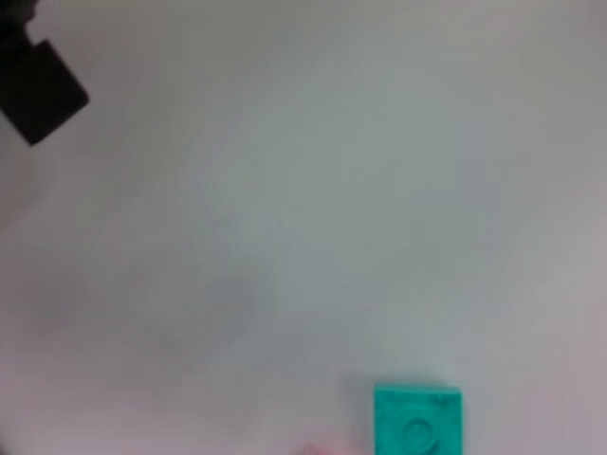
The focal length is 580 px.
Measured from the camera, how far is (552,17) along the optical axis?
21.4 cm

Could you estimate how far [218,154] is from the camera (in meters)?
0.24

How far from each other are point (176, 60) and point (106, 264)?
9.1cm

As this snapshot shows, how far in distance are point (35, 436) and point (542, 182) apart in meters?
0.23

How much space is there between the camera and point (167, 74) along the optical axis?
0.24 m

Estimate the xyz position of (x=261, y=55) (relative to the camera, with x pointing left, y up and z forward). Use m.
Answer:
(0.015, 0.071, 0.234)

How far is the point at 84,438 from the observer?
24.3cm

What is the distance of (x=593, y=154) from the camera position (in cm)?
21.0

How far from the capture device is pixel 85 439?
0.796ft

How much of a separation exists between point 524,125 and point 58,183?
0.19 m

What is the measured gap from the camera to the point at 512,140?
215 mm

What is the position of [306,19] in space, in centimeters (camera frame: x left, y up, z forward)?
(-0.4, 8.4, 23.1)

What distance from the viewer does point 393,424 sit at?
212 mm

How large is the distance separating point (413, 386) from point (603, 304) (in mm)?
73

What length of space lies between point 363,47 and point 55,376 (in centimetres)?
18.6

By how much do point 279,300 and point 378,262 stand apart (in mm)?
42

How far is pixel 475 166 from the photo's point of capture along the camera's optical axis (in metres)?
0.22

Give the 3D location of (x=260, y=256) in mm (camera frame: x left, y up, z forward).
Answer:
(15, -10, 232)
